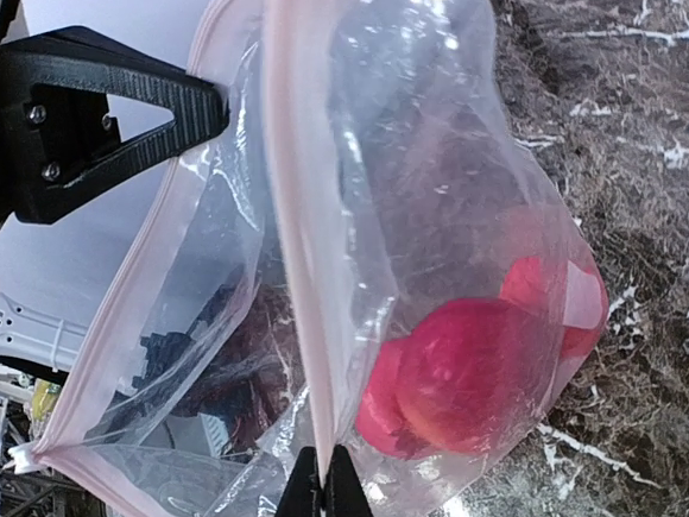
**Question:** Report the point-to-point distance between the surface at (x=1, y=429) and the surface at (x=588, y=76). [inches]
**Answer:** Approx. 156.5 inches

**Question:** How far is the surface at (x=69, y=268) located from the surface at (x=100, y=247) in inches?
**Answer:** Approx. 2.6 inches

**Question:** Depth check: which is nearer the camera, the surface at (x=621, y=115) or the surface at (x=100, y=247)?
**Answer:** The surface at (x=621, y=115)

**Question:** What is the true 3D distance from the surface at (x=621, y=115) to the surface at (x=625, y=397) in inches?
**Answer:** Approx. 9.9 inches

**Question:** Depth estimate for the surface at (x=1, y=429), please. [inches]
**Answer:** Approx. 90.7 inches

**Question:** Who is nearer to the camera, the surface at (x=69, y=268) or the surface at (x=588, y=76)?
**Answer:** The surface at (x=588, y=76)

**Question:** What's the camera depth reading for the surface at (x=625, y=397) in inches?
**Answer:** Approx. 9.0 inches

